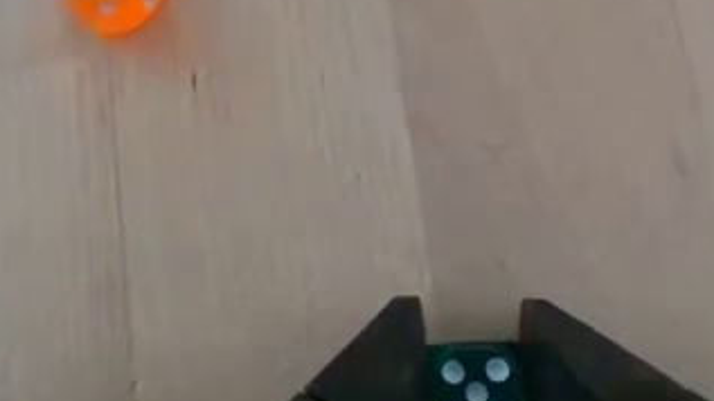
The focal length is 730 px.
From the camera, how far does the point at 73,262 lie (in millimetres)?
117

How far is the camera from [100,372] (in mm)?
113

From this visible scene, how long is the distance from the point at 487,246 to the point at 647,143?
0.03m

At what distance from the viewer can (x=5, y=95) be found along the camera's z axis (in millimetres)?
123

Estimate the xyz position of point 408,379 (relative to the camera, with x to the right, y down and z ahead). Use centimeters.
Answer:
(0.6, 1.9, 7.9)

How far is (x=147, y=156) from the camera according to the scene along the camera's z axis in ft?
0.39

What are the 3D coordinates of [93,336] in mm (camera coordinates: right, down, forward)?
(-40, 21, 114)

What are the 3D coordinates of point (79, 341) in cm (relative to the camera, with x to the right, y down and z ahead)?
(-4.2, 2.1, 11.4)

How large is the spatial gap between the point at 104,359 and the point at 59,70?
4.7 cm

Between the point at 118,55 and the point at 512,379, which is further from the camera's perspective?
the point at 118,55

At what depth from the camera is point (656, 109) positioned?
114 millimetres

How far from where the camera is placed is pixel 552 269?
0.363 feet

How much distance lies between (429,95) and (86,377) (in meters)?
0.07

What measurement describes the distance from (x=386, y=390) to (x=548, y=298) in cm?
4.4

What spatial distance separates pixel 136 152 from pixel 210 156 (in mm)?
12

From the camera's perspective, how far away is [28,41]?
4.90 inches

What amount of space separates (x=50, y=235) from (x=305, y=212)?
40 mm

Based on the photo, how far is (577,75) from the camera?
0.381 ft

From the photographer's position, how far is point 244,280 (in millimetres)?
114
